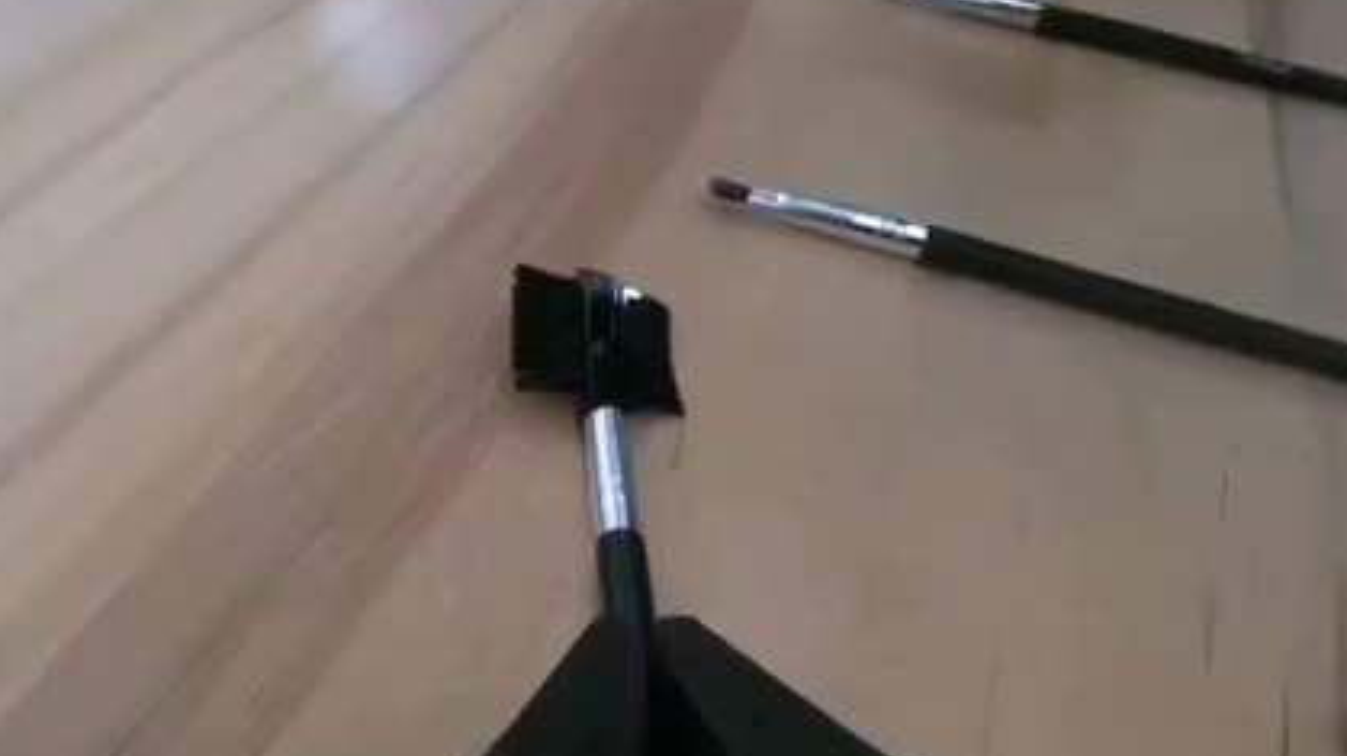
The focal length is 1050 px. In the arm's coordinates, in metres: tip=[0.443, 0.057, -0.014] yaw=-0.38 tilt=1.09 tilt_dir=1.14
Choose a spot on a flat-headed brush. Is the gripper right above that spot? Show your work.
Flat-headed brush: at (599, 416)
Where the gripper would land: (651, 673)
Gap right in the image ≈ -0.007 m
Gap up in the image ≈ 0.021 m
Image right, in the arm's axes = (cos(yaw), sin(yaw)) = (cos(-0.38), sin(-0.38)) = (0.929, -0.371)
Image up, in the arm's axes = (-sin(yaw), cos(yaw)) = (0.371, 0.929)
Move = gap right × image right + gap up × image up = -0.007 × (0.929, -0.371) + 0.021 × (0.371, 0.929) = (0.001, 0.022) m
Goal = tip + move = (0.443, 0.057) + (0.001, 0.022) = (0.444, 0.079) m
Distance to move = √(0.001² + 0.022²) = 0.022 m
Lined up (within 0.02 m)? 0.022 ≥ 0.02, so no
